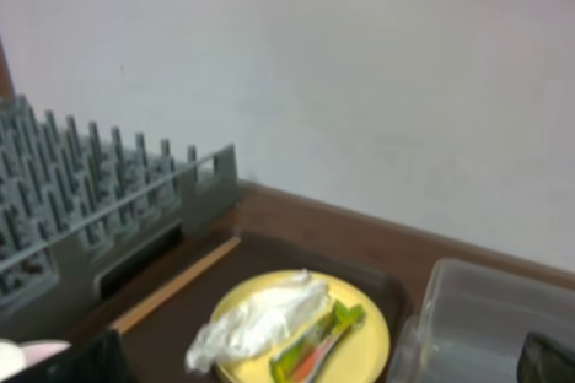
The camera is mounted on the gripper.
Is a 0.6 meters forward movement of the gripper going to undershoot the yellow plate at (354, 363) with the fingertips?
No

Is the white tissue to the right of the fingers?
No

If you use the yellow plate at (354, 363) as a reference, is the white tissue on the left or the right in the photo?
left

